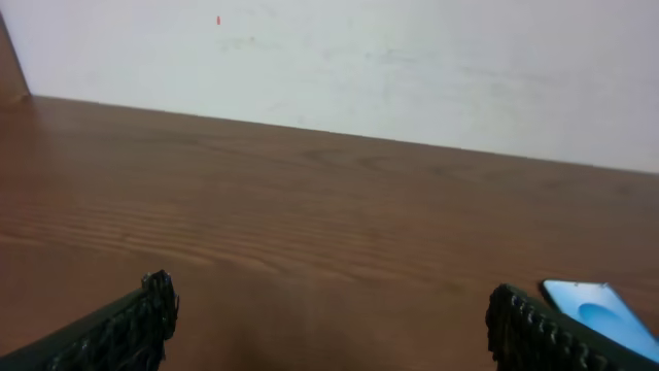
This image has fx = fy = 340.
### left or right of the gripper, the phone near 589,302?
right

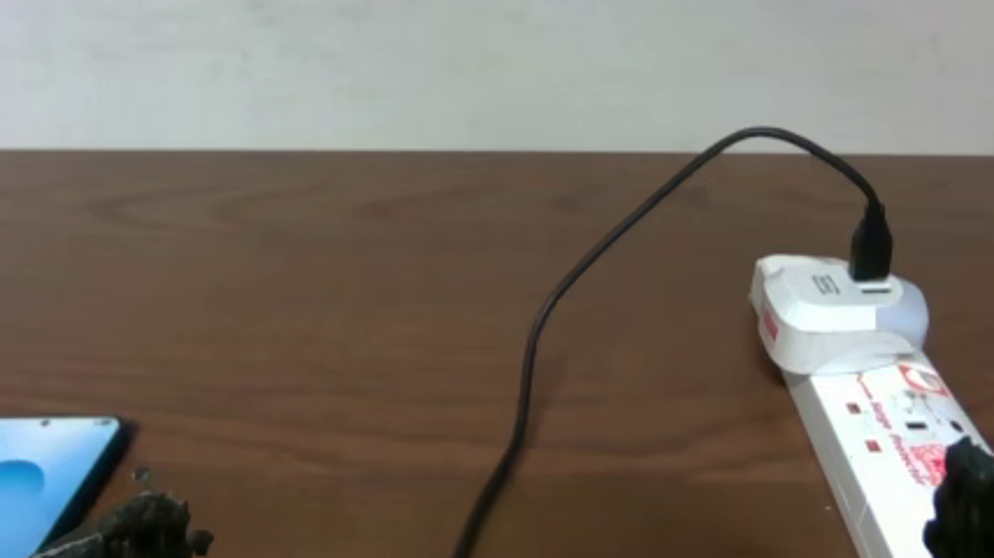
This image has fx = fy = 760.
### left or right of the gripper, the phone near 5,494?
left

